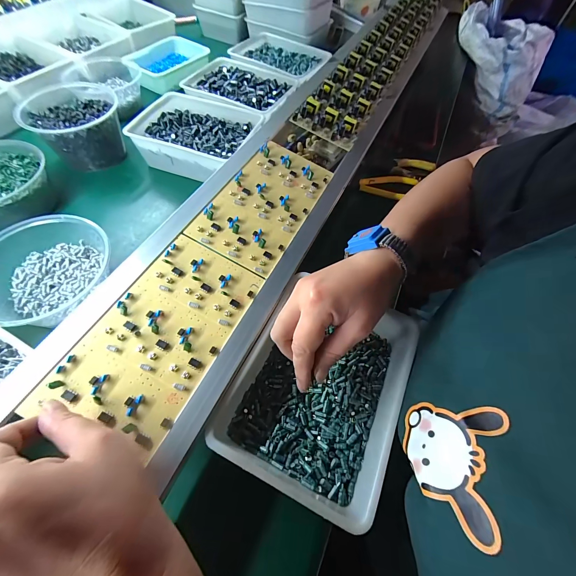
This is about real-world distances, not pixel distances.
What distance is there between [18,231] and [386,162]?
1.889 feet

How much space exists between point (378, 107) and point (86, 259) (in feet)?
1.787

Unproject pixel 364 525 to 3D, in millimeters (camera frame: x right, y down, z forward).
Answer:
(57, 177, 205)

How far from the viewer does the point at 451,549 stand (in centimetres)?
16.9

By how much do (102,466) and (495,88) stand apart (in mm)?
1105

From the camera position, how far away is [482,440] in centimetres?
17.4

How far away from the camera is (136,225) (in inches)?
17.18

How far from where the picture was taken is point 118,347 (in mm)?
244

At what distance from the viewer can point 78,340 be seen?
24.1 centimetres

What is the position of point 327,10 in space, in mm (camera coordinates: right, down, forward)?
(106, -738, 732)

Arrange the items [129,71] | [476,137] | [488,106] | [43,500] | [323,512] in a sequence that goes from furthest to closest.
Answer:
[476,137], [488,106], [129,71], [323,512], [43,500]

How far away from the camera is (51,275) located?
1.111 ft

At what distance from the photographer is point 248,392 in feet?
0.923

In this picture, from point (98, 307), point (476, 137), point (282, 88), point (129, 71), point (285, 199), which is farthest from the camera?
point (476, 137)

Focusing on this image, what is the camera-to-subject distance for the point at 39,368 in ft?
0.744

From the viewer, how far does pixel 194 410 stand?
23.5 cm

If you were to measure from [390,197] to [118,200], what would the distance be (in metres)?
0.463

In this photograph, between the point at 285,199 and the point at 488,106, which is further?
the point at 488,106

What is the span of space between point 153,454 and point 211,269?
172 mm

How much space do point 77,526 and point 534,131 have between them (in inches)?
57.06

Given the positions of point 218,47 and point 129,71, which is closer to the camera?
point 129,71

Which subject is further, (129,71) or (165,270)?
(129,71)

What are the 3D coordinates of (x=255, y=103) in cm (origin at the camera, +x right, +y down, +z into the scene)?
(-6.0, -34.8, 51.9)
